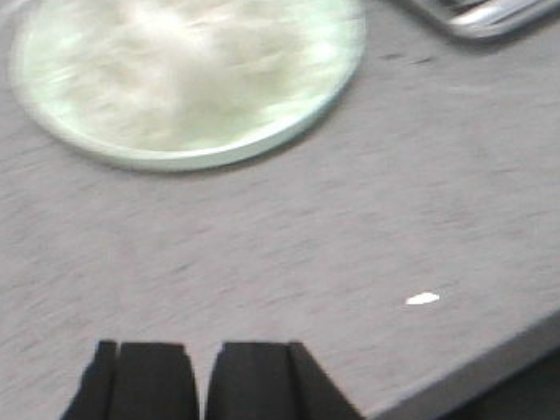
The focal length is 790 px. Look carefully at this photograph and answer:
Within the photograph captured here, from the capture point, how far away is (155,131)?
1.204ft

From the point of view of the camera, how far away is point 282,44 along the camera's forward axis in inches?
15.09

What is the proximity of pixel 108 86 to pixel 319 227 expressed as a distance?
0.398 ft

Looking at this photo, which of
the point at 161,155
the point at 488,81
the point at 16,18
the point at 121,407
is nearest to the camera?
the point at 121,407

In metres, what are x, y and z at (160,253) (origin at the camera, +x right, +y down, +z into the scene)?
(-0.054, 0.020, 0.350)

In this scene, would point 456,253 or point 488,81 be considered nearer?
point 456,253

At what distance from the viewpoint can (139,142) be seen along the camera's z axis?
36.9 cm

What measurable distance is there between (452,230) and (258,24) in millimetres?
129

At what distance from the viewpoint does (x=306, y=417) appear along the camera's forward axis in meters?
0.094

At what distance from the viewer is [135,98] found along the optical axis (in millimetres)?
365

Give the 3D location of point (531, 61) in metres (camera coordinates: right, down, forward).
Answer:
(0.128, -0.076, 0.421)

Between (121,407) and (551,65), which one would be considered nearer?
(121,407)

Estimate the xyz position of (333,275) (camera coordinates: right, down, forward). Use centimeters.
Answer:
(2.3, 2.8, 33.7)

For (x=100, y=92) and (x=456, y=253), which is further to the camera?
(x=100, y=92)

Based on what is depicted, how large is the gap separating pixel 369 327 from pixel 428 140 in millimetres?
111

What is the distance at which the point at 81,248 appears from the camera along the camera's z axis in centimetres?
35.4

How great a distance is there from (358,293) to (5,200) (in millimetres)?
177

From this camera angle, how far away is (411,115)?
1.312 ft

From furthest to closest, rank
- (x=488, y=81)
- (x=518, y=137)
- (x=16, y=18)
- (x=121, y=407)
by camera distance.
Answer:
(x=16, y=18)
(x=488, y=81)
(x=518, y=137)
(x=121, y=407)

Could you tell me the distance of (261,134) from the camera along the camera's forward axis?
0.372 m

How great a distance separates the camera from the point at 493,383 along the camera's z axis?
330mm

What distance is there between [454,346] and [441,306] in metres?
0.019

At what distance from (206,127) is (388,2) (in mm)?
154
